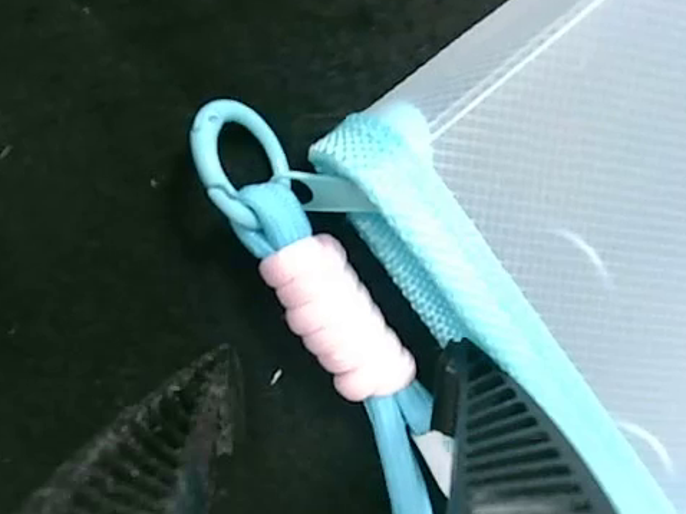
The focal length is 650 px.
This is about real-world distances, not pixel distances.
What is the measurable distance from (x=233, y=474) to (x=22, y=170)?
7.3 centimetres

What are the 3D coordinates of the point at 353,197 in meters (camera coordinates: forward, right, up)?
(0.123, 0.002, 0.011)

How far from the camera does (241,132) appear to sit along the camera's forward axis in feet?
0.412

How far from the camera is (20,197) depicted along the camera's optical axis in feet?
0.383

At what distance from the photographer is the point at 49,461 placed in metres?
0.121

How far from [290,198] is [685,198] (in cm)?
8.6

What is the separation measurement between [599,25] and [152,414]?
11.4cm

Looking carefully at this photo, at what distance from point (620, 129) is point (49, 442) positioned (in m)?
0.131

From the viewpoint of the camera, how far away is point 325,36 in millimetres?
126

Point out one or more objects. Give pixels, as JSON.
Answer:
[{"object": "pink-and-blue zipper cord", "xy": [329, 313]}]

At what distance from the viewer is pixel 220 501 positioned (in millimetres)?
133

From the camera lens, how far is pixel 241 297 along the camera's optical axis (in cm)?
12.7

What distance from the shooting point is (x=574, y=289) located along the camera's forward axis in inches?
5.67

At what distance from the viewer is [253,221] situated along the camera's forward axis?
0.121 meters

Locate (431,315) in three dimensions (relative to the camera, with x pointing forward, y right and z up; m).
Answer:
(0.131, 0.018, -0.012)
